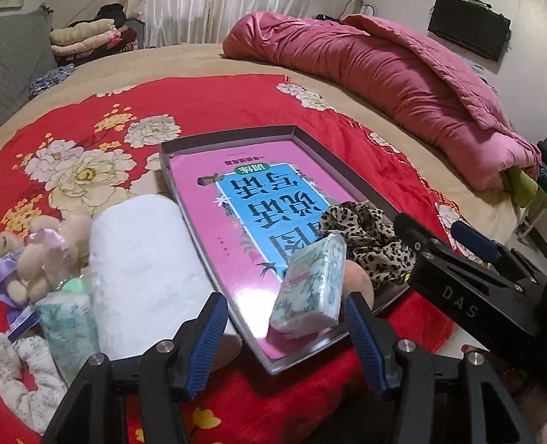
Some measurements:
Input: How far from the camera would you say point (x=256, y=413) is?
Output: 140 mm
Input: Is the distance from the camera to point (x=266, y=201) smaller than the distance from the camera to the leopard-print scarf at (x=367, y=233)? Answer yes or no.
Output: no
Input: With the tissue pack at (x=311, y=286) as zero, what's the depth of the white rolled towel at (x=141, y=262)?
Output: -25 mm
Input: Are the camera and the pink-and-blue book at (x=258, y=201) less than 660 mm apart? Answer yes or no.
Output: yes
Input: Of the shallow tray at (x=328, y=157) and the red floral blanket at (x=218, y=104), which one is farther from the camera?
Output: the red floral blanket
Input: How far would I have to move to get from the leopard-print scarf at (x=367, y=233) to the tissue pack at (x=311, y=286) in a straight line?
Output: 104 mm
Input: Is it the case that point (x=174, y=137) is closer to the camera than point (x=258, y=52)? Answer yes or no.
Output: yes
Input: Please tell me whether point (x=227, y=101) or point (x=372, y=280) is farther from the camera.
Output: point (x=227, y=101)
